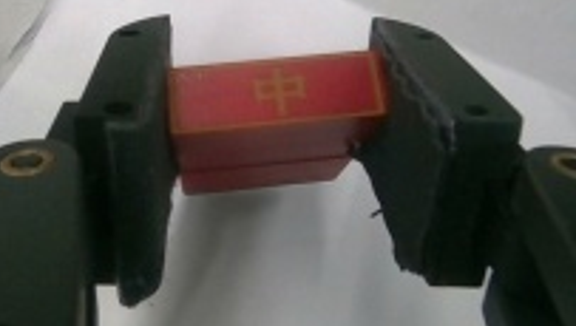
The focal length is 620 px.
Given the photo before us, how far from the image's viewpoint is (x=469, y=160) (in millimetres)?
84

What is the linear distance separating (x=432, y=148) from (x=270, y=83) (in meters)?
0.028

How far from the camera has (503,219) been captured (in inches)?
3.34

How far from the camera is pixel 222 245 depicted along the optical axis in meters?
0.135

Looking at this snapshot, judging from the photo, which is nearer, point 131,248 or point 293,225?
point 131,248

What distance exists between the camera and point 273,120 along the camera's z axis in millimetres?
98

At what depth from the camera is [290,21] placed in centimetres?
15.4

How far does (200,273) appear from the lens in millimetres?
133

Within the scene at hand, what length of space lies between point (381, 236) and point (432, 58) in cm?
5.6

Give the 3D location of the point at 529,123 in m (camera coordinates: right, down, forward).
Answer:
(0.059, -0.010, 0.157)

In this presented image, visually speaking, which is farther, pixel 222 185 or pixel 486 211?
pixel 222 185

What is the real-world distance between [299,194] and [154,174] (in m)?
0.061

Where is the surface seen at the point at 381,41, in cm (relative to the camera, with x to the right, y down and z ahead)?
(1.5, -2.1, 10.5)

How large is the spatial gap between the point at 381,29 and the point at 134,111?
47mm

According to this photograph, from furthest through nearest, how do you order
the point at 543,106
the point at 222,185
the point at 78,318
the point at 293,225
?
1. the point at 543,106
2. the point at 293,225
3. the point at 222,185
4. the point at 78,318

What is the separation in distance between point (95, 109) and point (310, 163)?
0.046 meters

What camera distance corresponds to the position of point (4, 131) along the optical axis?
132 millimetres

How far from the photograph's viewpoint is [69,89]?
0.138 metres

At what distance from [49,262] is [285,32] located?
0.105 m

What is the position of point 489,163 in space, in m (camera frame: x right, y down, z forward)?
(0.026, 0.000, 0.084)

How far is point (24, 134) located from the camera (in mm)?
133

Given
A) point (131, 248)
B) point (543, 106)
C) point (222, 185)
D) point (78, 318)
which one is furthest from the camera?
point (543, 106)
